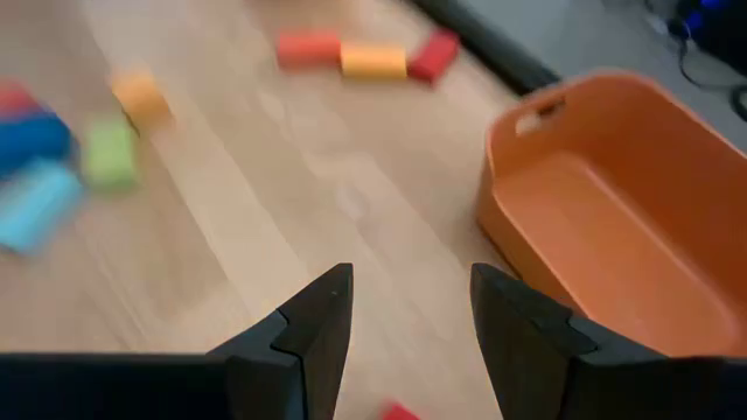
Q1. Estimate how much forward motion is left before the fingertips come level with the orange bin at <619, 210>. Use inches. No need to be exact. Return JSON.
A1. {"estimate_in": 7}

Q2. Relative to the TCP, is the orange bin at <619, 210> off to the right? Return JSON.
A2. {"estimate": true}

